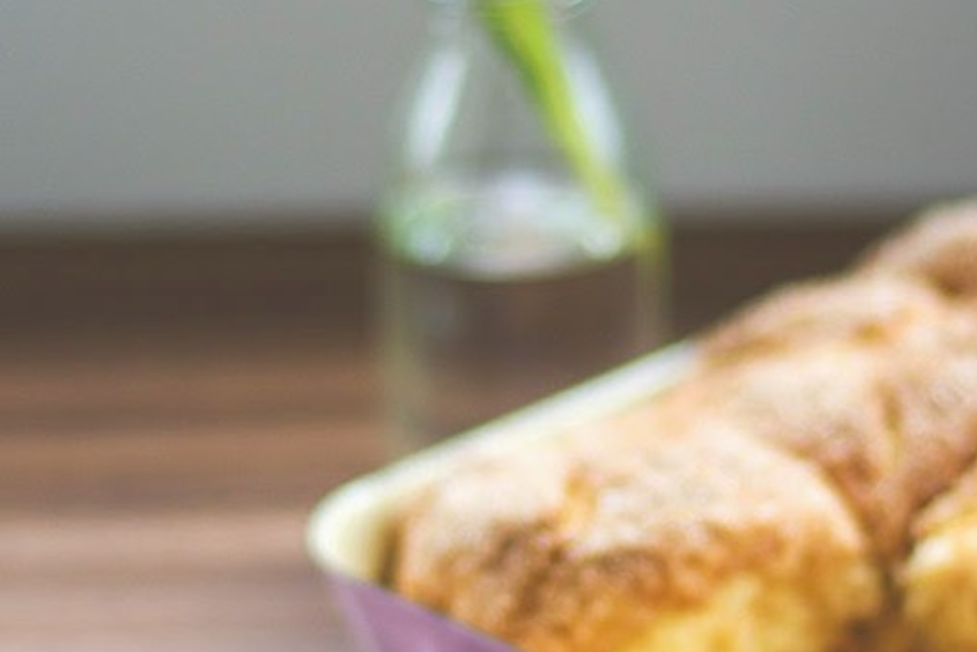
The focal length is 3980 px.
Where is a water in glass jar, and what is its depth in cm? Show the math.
Position in the image: (504, 300)
Edge pixels: (383, 351), (654, 245)
Span in the image = √((654 - 383)² + (351 - 245)²) = 291 px
Actual span ≈ 7.4 cm
Depth = focal length × actual span / span in the image = 3980 × 7.4 / 291 = 101.2 cm
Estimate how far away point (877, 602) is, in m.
0.886
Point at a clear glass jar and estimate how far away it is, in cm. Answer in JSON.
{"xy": [510, 204], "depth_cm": 100.7}
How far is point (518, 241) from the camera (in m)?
1.004
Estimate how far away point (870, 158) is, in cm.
123.3
